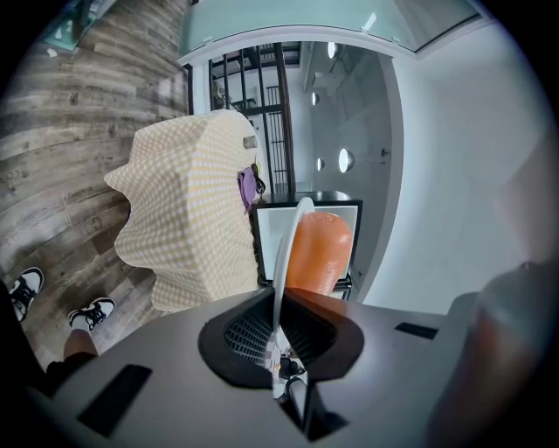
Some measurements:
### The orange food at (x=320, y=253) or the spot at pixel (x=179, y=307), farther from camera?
The spot at pixel (x=179, y=307)

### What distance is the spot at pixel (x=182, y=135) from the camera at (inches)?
Roughly 10 inches

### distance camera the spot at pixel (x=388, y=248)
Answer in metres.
Roughly 1.31 metres

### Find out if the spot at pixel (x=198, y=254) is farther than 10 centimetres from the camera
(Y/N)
Y

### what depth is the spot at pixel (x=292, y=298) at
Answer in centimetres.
Roughly 9 centimetres

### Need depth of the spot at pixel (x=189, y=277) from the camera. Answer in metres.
Roughly 0.24 metres

